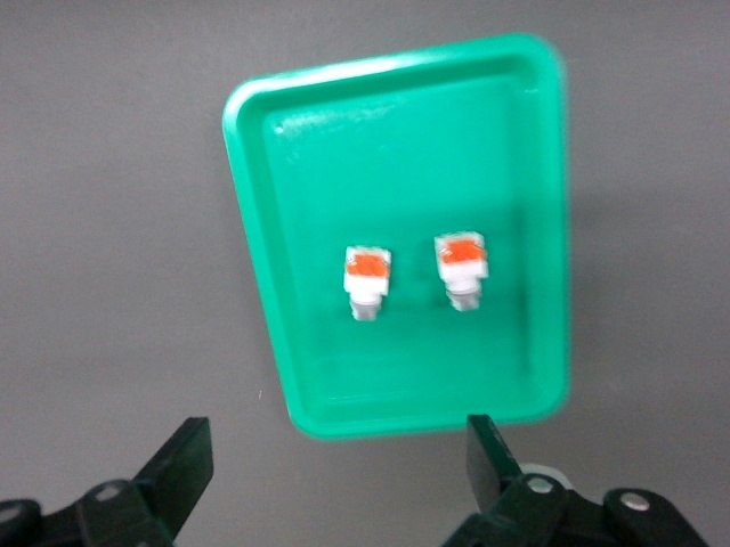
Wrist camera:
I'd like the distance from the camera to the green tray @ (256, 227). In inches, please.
14.7 inches

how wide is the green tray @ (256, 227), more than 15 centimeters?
Yes

